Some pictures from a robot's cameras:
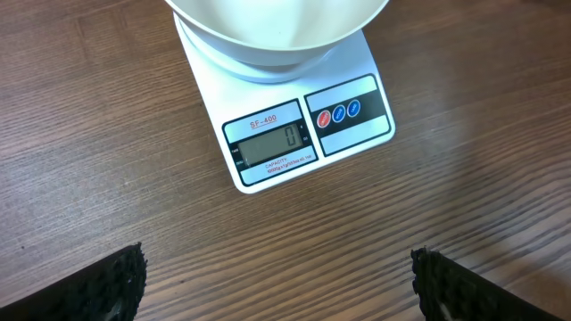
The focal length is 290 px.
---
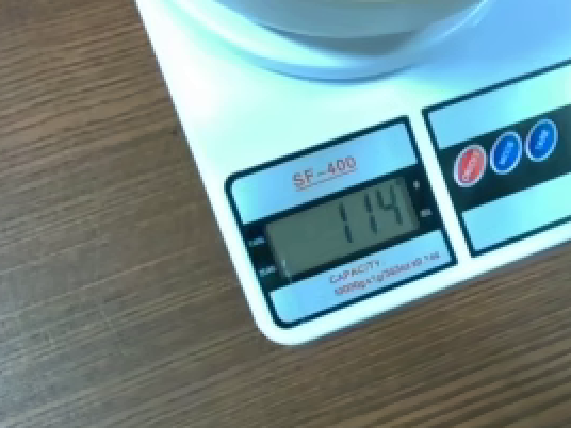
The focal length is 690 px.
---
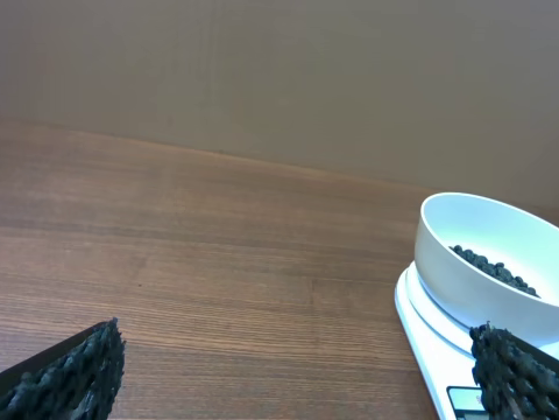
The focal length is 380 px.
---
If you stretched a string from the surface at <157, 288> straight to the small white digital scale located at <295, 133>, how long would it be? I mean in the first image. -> 17.3 centimeters.
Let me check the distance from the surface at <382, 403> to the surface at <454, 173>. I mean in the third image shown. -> 48.2 centimeters.
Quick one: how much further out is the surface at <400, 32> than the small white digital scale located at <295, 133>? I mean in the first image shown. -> 4.3 centimeters.
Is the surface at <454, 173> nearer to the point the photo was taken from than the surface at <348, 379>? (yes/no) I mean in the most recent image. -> No.
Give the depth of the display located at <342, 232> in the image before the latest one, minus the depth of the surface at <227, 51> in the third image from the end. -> 5.8 centimeters.
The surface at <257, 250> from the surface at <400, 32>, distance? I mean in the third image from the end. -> 25.1 centimeters.
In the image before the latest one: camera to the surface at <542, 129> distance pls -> 24.3 centimeters.
